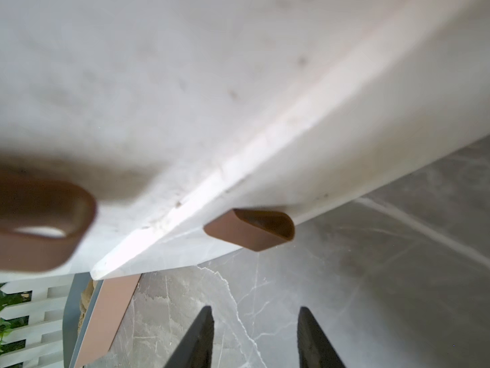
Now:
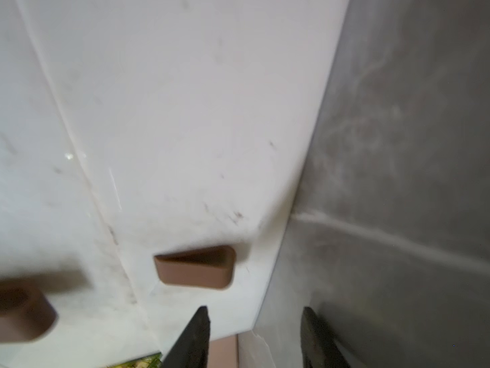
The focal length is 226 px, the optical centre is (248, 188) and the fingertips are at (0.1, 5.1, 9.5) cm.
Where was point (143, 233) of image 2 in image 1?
[258, 190]
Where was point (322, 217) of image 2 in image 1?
[399, 213]
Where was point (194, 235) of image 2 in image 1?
[282, 201]
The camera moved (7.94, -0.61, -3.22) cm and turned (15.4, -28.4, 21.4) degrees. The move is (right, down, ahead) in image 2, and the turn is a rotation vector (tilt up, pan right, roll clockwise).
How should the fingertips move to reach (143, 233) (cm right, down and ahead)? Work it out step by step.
Match in image 1: (258, 190)
Lens distortion: small
Corrected for the turn = (258, 190) rotated by (-15.4, 28.4, -21.4) degrees = (397, 229)
Parallax in x = 397 - 143 = 254 px
Pixels from centre = 397 - 248 = 149 px
Depth = (focal length × move right - pixels from centre × move ahead) / parallax = (226 × 7.94 - 149 × (-3.22)) / 254 = (1794.44 - (-479.78)) / 254 = 2274.22 / 254 = 9.0 cm
Right of the camera ≈ -4.2 cm
Down from the camera ≈ 1.6 cm
From the fingertips = (right, down, depth) - fingertips = (-4.2, 1.6, 9.0) - (0.1, 5.1, 9.5) = (-4.3, -3.5, -0.5) cm
If I closed now, would that point be between the fingertips? no
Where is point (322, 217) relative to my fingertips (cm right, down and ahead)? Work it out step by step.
Match in image 1: (399, 213)
Lens distortion: small
Corrected for the turn = (399, 213) rotated by (-15.4, 28.4, -21.4) degrees = (705, 182)
Parallax in x = 705 - 322 = 383 px
Pixels from centre = 705 - 248 = 457 px
Depth = (focal length × move right - pixels from centre × move ahead) / parallax = (226 × 7.94 - 457 × (-3.22)) / 383 = (1794.44 - (-1471.54)) / 383 = 3265.98 / 383 = 8.5 cm
Right of the camera = (x - centre x) × depth / focal length = (322 - 248) × 8.5 / 226 = 2.8 cm
Down from the camera = (y - centre y) × depth / focal length = (217 - 188) × 8.5 / 226 = 1.1 cm
From the fingertips = (right, down, depth) - fingertips = (2.8, 1.1, 8.5) - (0.1, 5.1, 9.5) = (2.7, -4.0, -1.0) cm
If I closed now, would that point be between the fingertips? no
